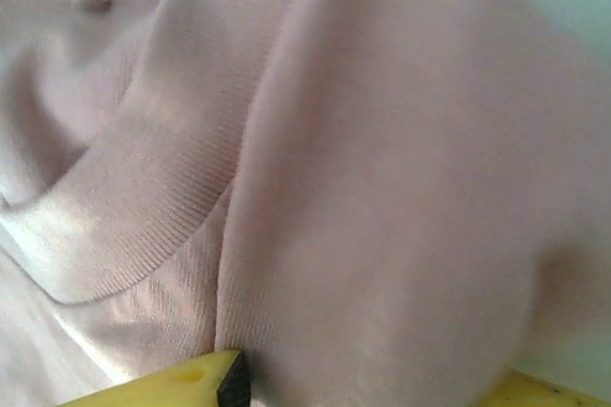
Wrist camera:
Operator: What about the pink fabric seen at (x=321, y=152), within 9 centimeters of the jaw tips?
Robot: yes
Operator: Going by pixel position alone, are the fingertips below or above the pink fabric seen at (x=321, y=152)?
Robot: below
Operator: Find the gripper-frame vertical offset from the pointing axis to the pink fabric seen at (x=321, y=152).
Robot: up: 4.0 centimeters
